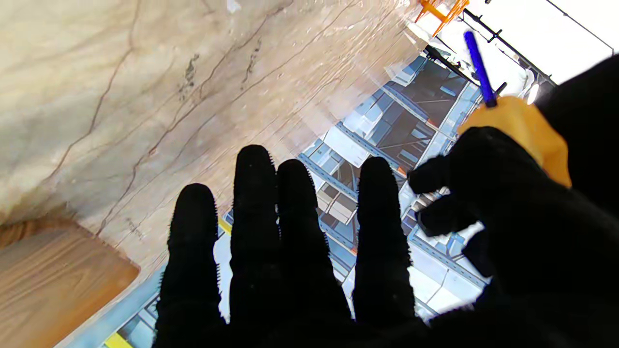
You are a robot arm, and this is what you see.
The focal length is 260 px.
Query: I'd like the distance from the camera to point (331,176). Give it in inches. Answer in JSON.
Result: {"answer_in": 22.7}
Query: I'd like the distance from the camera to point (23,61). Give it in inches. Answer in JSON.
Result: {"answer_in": 3.6}
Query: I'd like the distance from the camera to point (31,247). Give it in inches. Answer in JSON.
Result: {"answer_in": 5.6}
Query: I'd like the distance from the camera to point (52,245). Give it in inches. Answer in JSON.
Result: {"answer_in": 6.1}
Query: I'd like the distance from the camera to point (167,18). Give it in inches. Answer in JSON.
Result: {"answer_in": 4.7}
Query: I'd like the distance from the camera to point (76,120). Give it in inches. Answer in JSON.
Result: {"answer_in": 4.8}
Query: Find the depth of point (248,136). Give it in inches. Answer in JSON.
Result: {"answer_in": 11.5}
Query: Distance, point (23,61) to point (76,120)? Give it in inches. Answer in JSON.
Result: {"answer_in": 1.4}
